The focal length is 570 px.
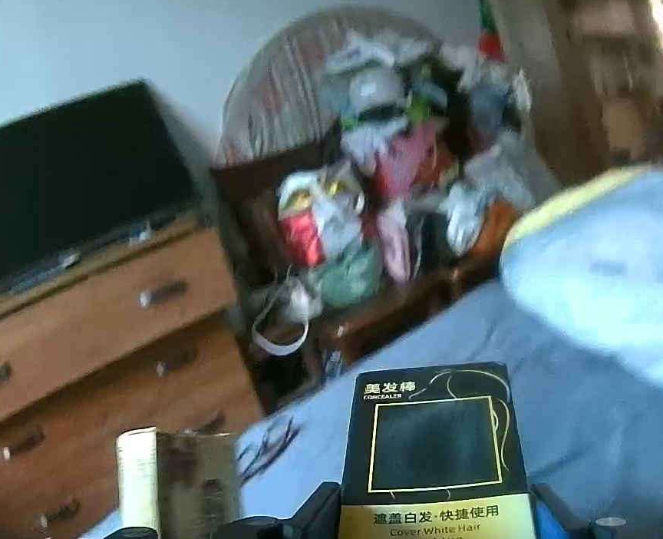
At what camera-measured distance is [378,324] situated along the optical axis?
69.24 inches

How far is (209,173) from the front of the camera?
1.986 metres

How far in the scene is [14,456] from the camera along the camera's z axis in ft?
4.196

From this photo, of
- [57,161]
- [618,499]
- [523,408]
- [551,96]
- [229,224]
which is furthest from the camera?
[551,96]

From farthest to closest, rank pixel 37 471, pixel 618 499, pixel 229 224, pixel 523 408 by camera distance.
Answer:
pixel 229 224 → pixel 37 471 → pixel 523 408 → pixel 618 499

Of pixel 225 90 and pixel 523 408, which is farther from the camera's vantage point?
pixel 225 90

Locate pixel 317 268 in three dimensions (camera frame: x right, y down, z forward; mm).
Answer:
(-46, -4, 1871)

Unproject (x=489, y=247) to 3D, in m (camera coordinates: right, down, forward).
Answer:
(0.554, -0.084, 1.994)

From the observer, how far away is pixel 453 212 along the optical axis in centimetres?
201.5

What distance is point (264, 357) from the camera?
1714 millimetres

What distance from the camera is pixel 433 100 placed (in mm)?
2176

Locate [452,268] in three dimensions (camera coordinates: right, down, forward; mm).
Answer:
(407, -7, 1939)

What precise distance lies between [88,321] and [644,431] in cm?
121.3

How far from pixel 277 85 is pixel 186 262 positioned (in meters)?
0.999

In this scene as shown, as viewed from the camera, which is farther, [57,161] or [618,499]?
[57,161]

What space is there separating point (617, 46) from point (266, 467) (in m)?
3.016

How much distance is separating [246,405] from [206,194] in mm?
788

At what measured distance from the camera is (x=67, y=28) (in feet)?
5.801

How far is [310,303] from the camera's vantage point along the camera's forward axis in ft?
5.782

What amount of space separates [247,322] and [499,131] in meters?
1.333

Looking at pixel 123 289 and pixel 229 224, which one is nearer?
pixel 123 289

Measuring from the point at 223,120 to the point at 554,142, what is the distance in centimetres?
141.6

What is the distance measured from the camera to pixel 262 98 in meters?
2.122
